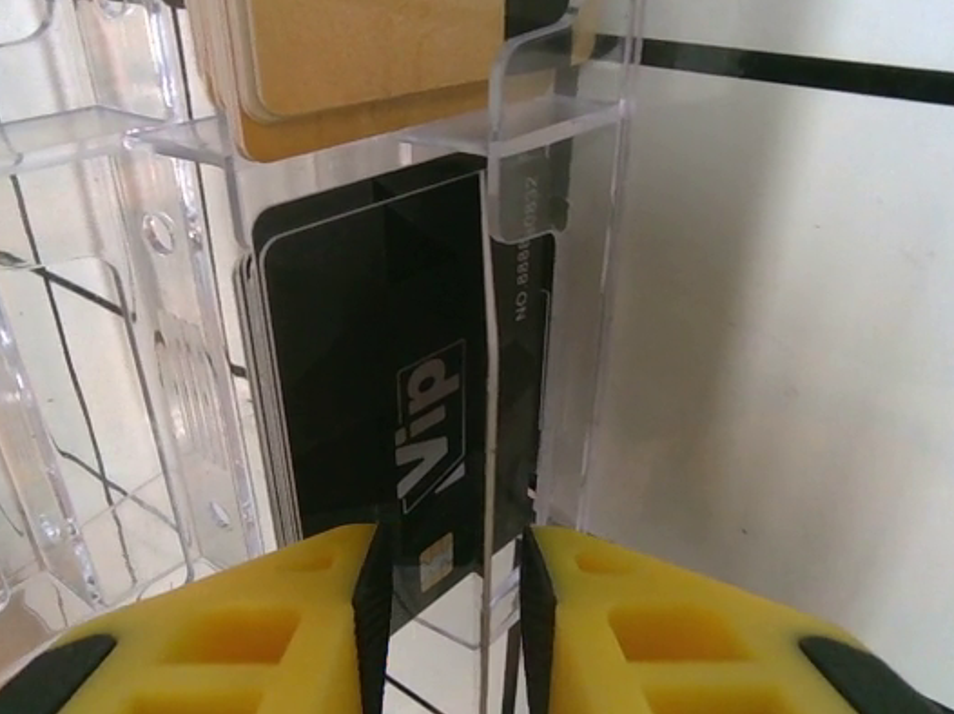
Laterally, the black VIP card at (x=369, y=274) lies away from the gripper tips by 12 millimeters left.
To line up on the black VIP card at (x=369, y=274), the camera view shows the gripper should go up.
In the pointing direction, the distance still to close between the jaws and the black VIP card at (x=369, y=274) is 18 millimeters.
